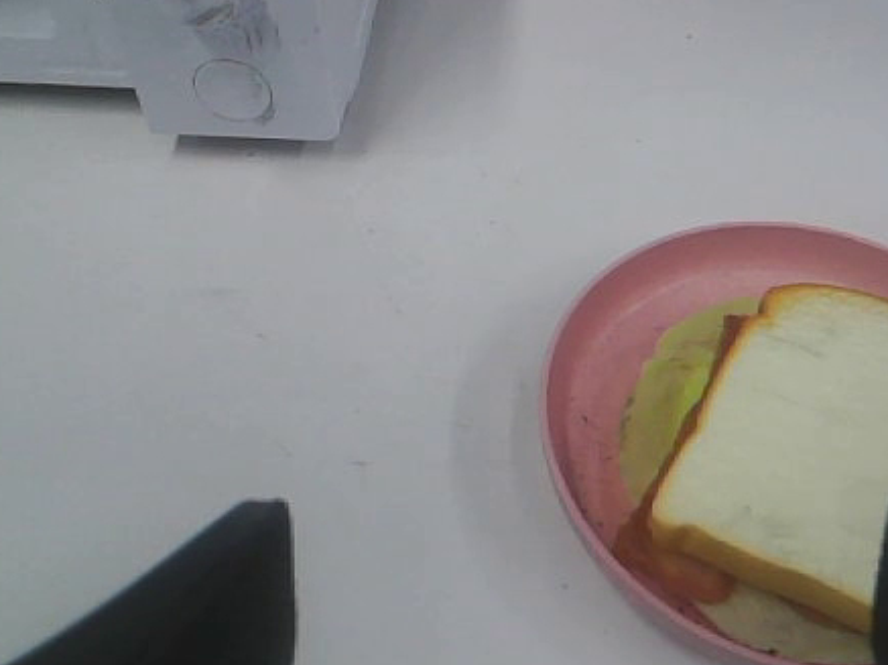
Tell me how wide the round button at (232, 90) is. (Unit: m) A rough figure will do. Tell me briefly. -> Looks like 0.04m.
